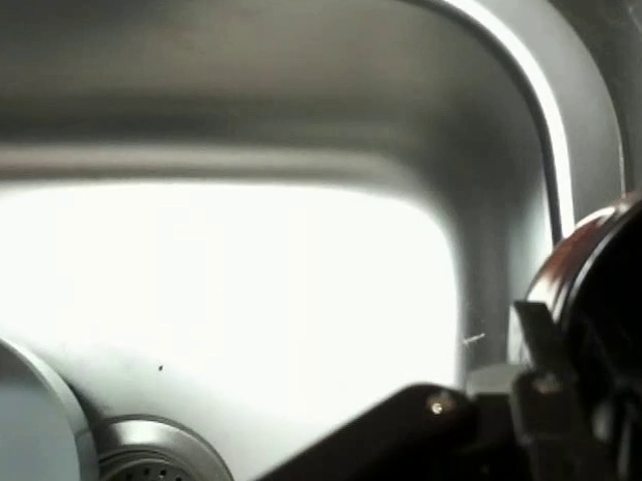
Q: If I drew a straight line from the sink @ (584, 115) to the spot at (392, 132), how long would it be?
A: 142 millimetres.
Q: What depth does the camera see the sink @ (584, 115) at?
A: 285 millimetres.
Q: How far from the spot at (459, 345) is the spot at (124, 461)?
A: 192 millimetres.
Q: Which would the camera see as farther away: the spot at (514, 250) or the spot at (281, 162)?
A: The spot at (281, 162).
Q: How far is the spot at (433, 289) from where the picture was taken?
A: 410 millimetres.
Q: How far is the spot at (124, 461) from me, looking through this camera?
A: 422 millimetres.
Q: Quick one: the spot at (508, 398) or the spot at (459, 345), which is farther out from the camera?
A: The spot at (459, 345).
